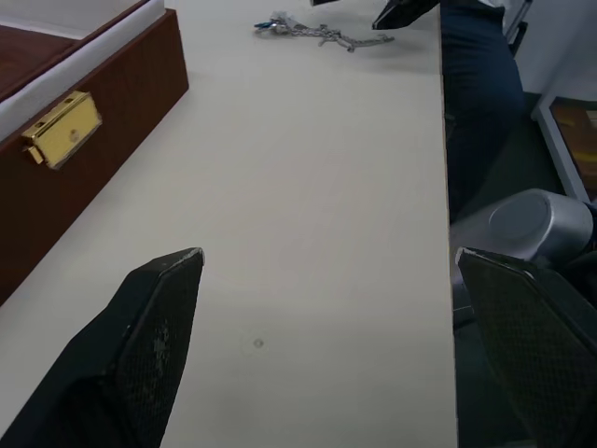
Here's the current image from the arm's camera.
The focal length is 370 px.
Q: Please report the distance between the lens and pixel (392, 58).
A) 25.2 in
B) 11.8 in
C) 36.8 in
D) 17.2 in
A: B
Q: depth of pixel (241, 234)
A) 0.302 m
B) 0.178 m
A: B
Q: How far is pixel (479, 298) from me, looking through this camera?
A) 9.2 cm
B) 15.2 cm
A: A
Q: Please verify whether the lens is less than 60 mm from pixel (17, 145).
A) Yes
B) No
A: B
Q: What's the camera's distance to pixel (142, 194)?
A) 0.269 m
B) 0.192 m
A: B
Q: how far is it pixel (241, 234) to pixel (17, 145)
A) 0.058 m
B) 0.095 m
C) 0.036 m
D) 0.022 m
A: B
